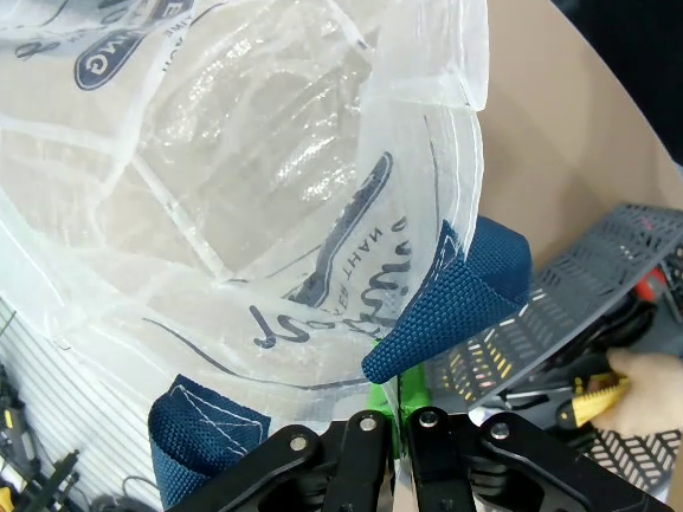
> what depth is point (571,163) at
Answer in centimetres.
Its depth is about 34.5 centimetres.
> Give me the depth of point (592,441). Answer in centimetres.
Looks like 38.6 centimetres.
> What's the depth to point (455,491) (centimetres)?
Looks like 7.6 centimetres.
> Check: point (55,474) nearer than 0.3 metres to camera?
no
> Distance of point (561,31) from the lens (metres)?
The camera is 0.318 metres from point (561,31).
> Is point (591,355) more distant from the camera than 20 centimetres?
yes
